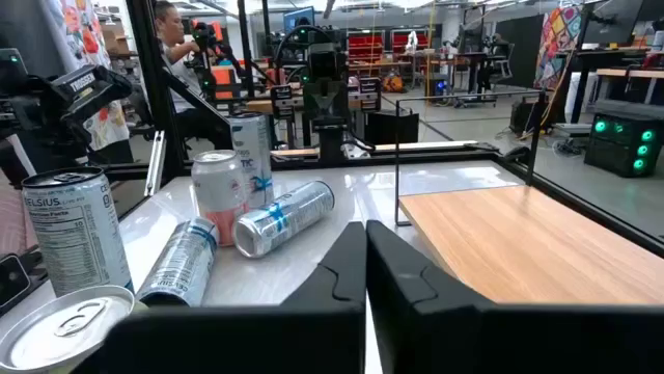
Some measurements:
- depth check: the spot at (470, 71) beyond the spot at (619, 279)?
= Yes
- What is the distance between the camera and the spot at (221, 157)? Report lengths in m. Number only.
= 0.43
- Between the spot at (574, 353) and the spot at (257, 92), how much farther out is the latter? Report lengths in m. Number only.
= 1.87
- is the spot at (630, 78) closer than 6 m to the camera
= Yes
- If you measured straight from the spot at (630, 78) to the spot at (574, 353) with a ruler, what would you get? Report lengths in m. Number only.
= 3.62
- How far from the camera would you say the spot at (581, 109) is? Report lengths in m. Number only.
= 3.25
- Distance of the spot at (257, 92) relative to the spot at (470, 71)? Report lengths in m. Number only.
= 2.86
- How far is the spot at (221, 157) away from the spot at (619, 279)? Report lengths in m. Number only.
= 0.43
